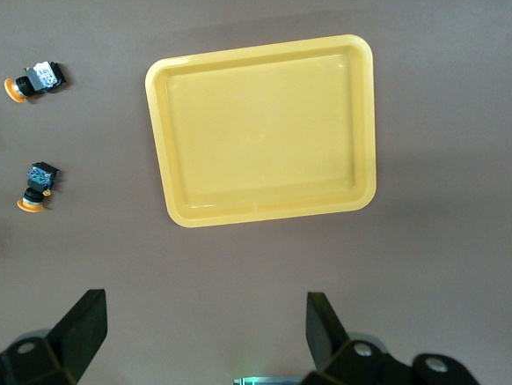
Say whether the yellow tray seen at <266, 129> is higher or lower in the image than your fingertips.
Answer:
higher
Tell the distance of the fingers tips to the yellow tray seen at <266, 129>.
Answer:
~40.4 centimetres
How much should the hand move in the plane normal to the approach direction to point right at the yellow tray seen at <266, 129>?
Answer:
6.9 centimetres right; 8.7 centimetres up
